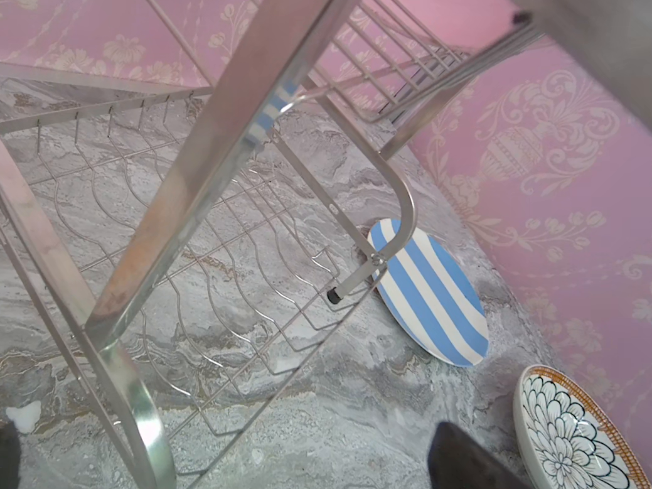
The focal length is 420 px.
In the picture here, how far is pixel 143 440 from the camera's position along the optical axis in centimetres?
16.2

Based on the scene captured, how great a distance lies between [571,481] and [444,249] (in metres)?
0.293

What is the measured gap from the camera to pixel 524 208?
2.725 feet

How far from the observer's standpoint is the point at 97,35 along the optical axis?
42.3cm

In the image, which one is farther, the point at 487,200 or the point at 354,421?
the point at 487,200

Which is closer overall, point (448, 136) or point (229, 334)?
point (229, 334)

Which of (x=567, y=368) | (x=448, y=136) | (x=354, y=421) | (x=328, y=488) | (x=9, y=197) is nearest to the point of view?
(x=9, y=197)

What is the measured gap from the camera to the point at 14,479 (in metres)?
0.085

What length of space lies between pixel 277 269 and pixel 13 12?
14.74 inches

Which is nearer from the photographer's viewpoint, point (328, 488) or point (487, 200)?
point (328, 488)

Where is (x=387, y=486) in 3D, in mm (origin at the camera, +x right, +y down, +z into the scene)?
(47, 200, 419)

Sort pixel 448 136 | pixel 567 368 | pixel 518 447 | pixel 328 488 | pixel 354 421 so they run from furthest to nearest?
pixel 448 136 → pixel 567 368 → pixel 518 447 → pixel 354 421 → pixel 328 488

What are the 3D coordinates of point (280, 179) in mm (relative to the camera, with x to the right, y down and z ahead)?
(-65, -82, 560)

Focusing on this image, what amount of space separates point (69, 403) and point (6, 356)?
0.176 ft

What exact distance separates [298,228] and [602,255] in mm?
507

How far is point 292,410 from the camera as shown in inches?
15.43

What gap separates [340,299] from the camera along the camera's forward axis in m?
0.500

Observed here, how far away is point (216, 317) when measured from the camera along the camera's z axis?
0.388m

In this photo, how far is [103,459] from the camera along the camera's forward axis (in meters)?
0.270

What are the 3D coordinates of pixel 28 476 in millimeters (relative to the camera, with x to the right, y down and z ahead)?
(-183, 136, 237)

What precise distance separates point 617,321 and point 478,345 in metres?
0.280

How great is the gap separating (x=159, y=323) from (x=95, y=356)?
0.196m

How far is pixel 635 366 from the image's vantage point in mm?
770
